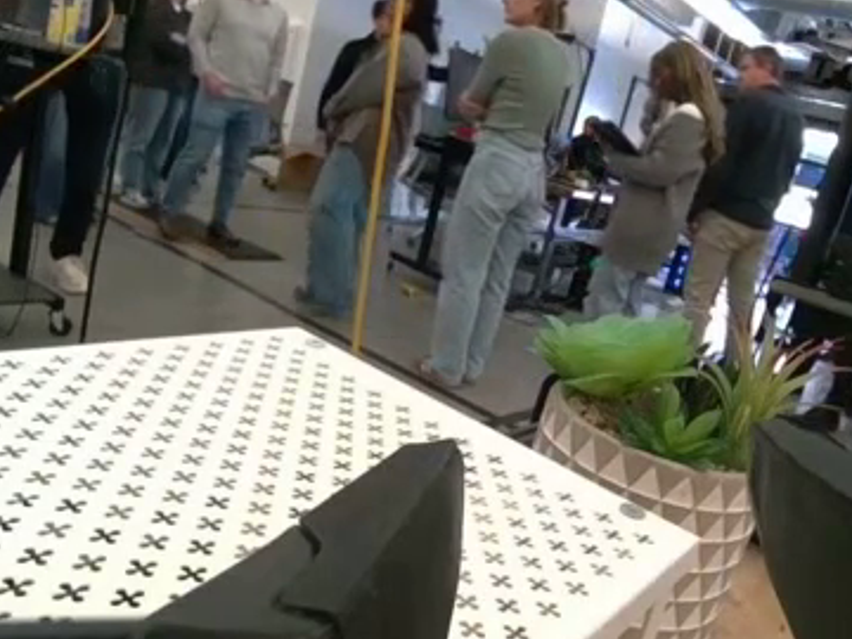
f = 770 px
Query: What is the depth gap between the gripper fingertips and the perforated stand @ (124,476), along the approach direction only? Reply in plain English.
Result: 8.5 cm forward.
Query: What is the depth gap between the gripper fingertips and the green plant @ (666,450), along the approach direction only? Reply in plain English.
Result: 24.1 cm forward.
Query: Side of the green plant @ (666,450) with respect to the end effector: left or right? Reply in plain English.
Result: Pretty sure it's right.
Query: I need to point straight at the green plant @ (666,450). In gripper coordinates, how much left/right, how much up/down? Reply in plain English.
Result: The gripper should go 5.7 cm right and 13.9 cm down.
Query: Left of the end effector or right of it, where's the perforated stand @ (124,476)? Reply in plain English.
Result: That's left.
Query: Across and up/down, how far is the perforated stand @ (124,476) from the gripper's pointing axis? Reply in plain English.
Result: Go 12.2 cm left and 5.8 cm down.
